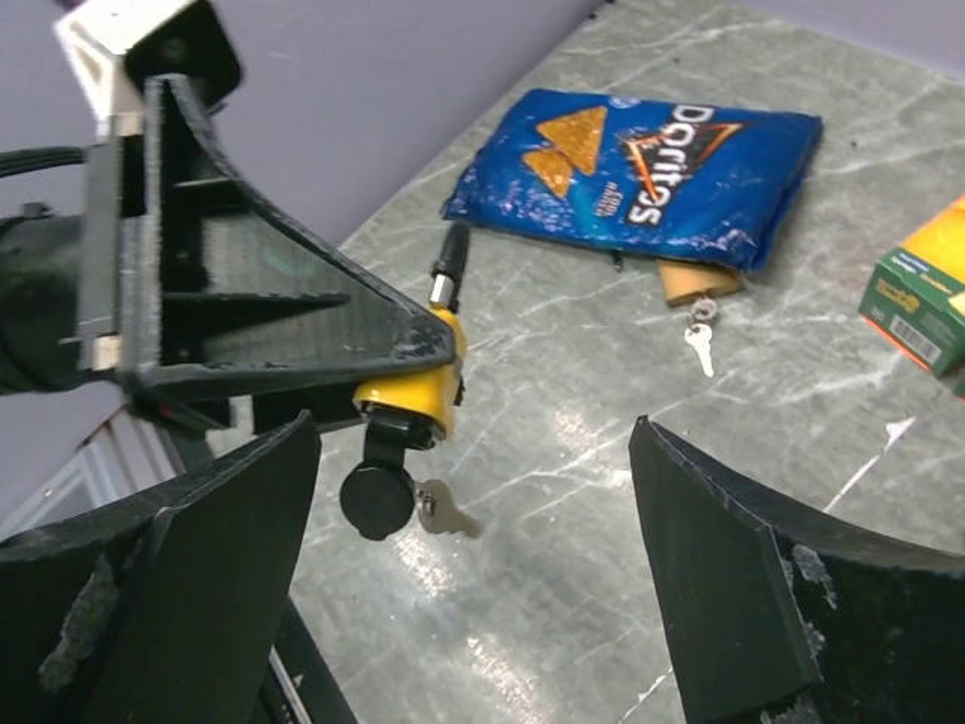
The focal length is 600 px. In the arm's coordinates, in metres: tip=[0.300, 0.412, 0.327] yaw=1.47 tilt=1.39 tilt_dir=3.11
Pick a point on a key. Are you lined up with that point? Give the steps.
Key: pixel (698, 335)
Where the gripper would land if it went straight down: (641, 591)
Error right in the image ≈ 0.065 m
Error up in the image ≈ 0.188 m
Image right, in the arm's axes = (cos(yaw), sin(yaw)) = (cos(1.47), sin(1.47)) = (0.101, 0.995)
Image up, in the arm's axes = (-sin(yaw), cos(yaw)) = (-0.995, 0.101)
Move = error right × image right + error up × image up = 0.065 × (0.101, 0.995) + 0.188 × (-0.995, 0.101) = (-0.180, 0.084) m
Goal = tip + move = (0.300, 0.412) + (-0.180, 0.084) = (0.120, 0.496) m
Length of the move = √((-0.180)² + 0.084²) = 0.199 m
Lined up (within 0.02 m)? 0.199 ≥ 0.02, so no
